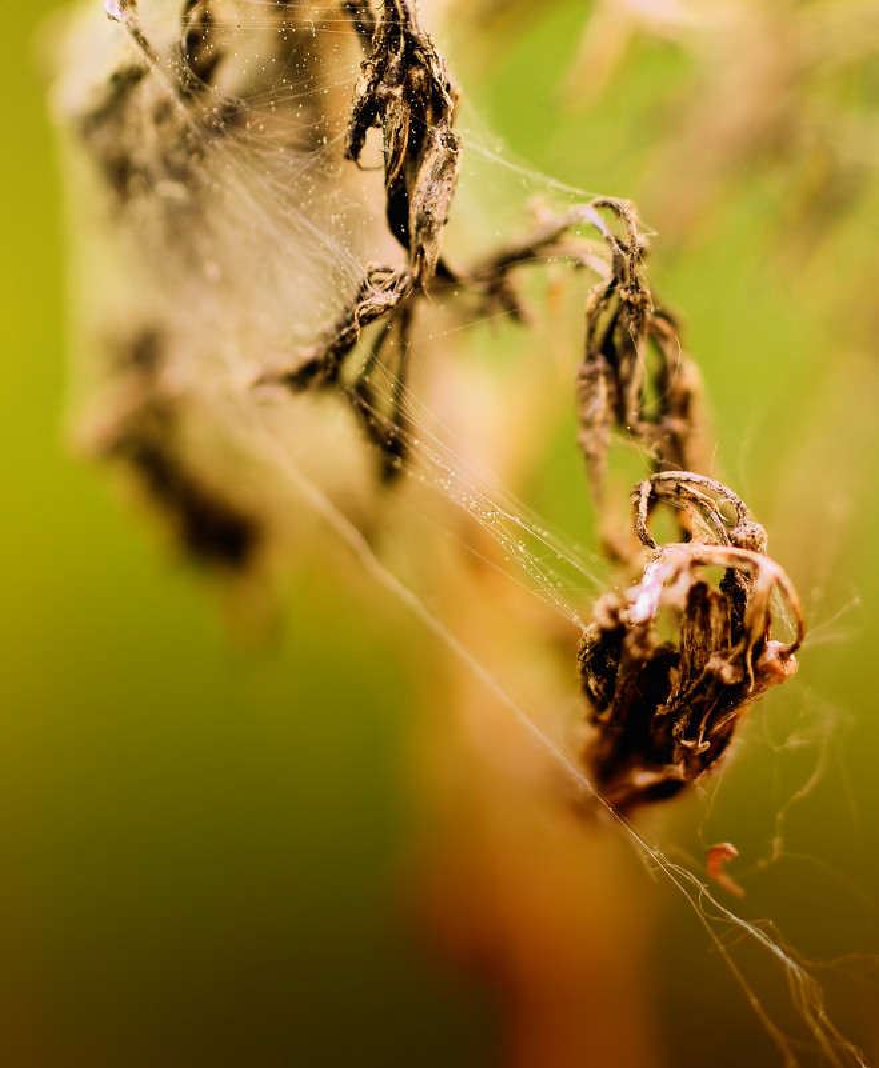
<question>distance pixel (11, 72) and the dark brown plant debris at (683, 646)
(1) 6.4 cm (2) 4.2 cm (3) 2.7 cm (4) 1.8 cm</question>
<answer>1</answer>
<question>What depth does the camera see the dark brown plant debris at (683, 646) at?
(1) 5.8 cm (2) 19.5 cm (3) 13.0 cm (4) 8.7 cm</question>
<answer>1</answer>
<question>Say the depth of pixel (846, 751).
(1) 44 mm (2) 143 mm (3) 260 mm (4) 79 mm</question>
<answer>4</answer>
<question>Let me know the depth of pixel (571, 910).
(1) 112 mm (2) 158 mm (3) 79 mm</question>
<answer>3</answer>
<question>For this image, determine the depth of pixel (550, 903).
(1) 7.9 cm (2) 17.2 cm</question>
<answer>1</answer>
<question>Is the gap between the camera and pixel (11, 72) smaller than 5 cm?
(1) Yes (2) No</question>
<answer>2</answer>
